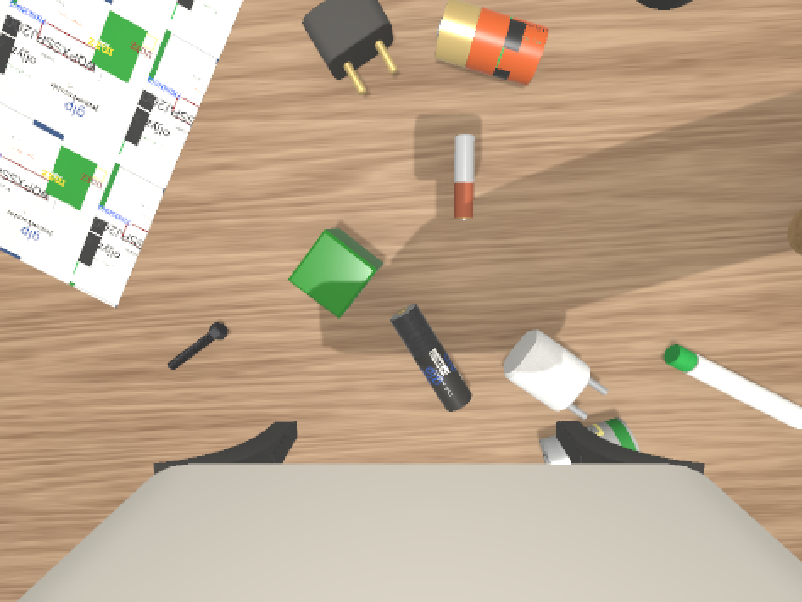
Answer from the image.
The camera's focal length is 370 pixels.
Input: sideways + vertical offset from gripper axis to the plug seen at column 351, row 31
Give it in centimetres. Number only. Count right and up as positive.
Output: -3.5, 16.2
Input: Which direction, up or down in its own view, must the hand go to point right at the battery seen at column 463, row 175?
Output: up
Input: how far forward along the gripper's pointing direction is the plug seen at column 351, row 31 relative to the finger tips
Give it in centimetres. Number only.
Output: 6.9
